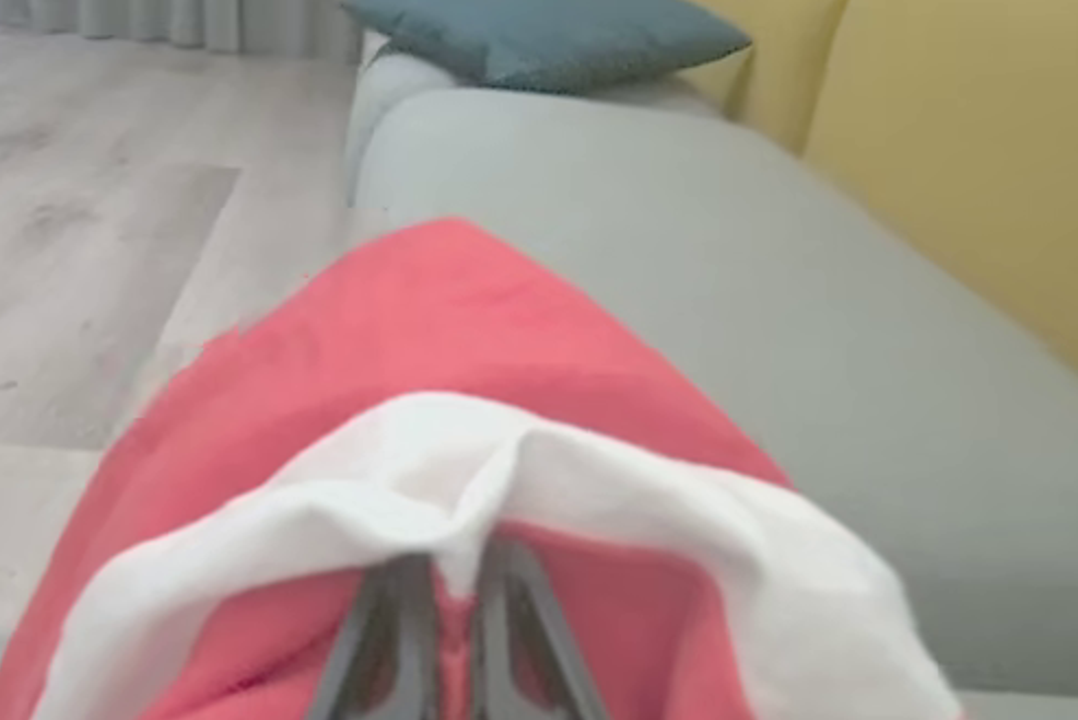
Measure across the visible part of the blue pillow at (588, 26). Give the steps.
Real span ≈ 56.2 cm
Endpoints: (366, 26), (731, 26)
Span in pixels = 731 - 366 = 365 px
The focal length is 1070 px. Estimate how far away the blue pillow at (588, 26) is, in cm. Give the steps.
Depth = focal length × real span / span in pixels = 1070 × 56.2 / 365 = 164.8 cm
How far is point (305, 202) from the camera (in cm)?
209.3
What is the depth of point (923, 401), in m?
0.672
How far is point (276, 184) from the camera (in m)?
2.174
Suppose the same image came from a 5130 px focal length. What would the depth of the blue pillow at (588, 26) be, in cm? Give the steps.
Depth = focal length × real span / span in pixels = 5130 × 56.2 / 365 = 789.9 cm
